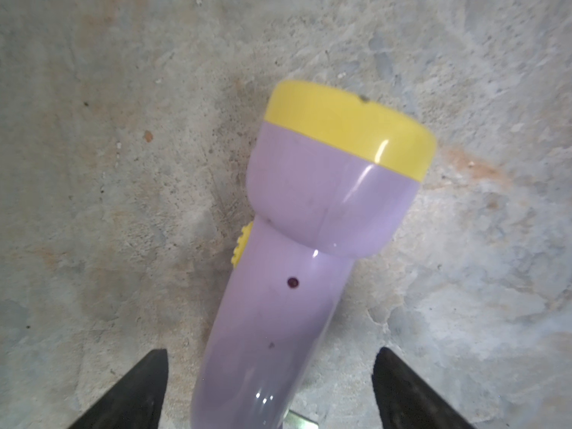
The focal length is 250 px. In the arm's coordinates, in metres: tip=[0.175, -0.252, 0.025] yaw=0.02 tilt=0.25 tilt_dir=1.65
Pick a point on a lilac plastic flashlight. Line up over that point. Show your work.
Lilac plastic flashlight: pixel (342, 156)
Spot straight below the gripper: (271, 357)
Offset right in the image ≈ 0.017 m
Offset up in the image ≈ 0.070 m
Image right, in the arm's axes = (cos(yaw), sin(yaw)) = (cos(0.02), sin(0.02)) = (1.000, 0.020)
Image up, in the arm's axes = (-sin(yaw), cos(yaw)) = (-0.020, 1.000)
Move = offset right * image right + offset up * image up = 0.017 * (1.000, 0.020) + 0.070 * (-0.020, 1.000) = (0.016, 0.070) m
Goal = tip + move = (0.175, -0.252) + (0.016, 0.070) = (0.191, -0.182) m
Distance to move = sqrt(0.016^2 + 0.070^2) = 0.072 m
Lined up already (within 0.02 m)? 0.072 >= 0.02, so no
